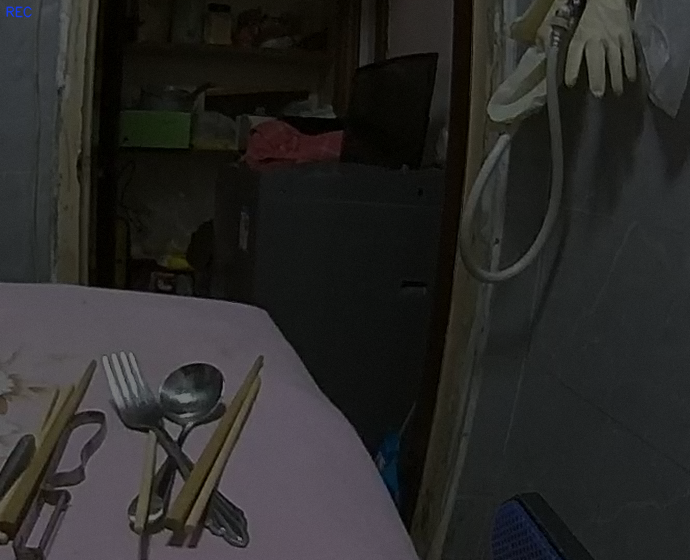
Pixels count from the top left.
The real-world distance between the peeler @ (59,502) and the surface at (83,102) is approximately 81 cm.
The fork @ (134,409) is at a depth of 38 cm.
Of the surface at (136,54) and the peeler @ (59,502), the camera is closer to the peeler @ (59,502).
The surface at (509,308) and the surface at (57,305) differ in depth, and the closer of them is the surface at (57,305).
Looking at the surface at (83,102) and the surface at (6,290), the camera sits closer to the surface at (6,290).
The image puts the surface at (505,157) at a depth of 109 cm.
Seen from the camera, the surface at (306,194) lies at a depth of 140 cm.
